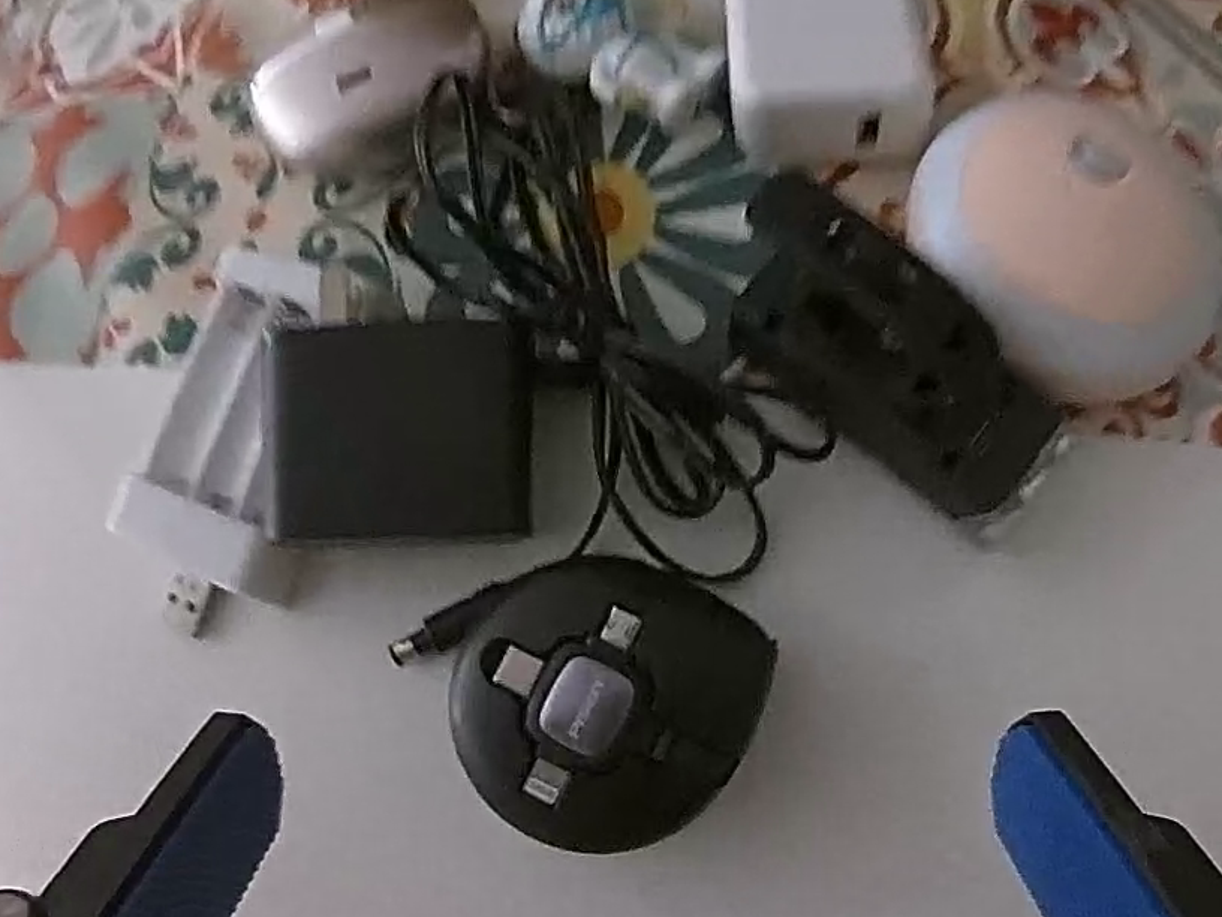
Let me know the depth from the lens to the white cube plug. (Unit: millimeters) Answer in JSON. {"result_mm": 180}
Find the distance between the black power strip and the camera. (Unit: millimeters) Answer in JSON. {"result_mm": 163}
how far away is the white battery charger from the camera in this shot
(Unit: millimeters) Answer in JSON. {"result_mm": 198}
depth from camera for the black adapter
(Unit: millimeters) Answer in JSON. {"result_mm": 167}
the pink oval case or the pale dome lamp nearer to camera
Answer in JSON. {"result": "pale dome lamp"}
